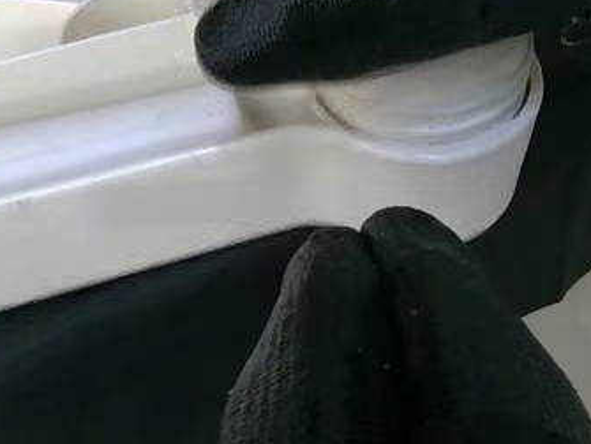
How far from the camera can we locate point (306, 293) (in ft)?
0.25

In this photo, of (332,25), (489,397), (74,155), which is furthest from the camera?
(74,155)

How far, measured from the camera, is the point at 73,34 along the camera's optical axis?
7.27 inches

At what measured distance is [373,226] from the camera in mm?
97

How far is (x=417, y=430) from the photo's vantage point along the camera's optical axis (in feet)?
0.21

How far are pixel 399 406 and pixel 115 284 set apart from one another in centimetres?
12.5

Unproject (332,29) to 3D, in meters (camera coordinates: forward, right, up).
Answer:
(0.110, 0.006, 0.030)

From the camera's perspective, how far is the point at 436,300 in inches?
2.85

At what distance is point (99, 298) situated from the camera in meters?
0.18

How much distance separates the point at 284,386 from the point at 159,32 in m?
0.11

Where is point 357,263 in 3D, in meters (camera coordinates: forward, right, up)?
(0.083, 0.007, -0.005)

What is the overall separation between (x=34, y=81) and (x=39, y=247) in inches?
1.47

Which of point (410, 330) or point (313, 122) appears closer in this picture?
point (410, 330)

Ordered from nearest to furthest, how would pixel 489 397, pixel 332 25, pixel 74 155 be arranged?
1. pixel 489 397
2. pixel 332 25
3. pixel 74 155

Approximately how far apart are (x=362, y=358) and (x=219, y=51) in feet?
0.22

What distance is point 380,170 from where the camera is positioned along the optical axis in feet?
0.56

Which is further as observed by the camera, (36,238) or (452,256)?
(36,238)

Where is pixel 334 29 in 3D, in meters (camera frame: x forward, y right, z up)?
(0.110, 0.006, 0.030)

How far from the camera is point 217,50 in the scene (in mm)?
119

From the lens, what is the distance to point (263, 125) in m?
0.16

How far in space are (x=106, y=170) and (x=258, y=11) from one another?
0.06 m

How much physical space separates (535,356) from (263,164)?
0.11 m

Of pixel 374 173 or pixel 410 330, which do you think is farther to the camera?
pixel 374 173
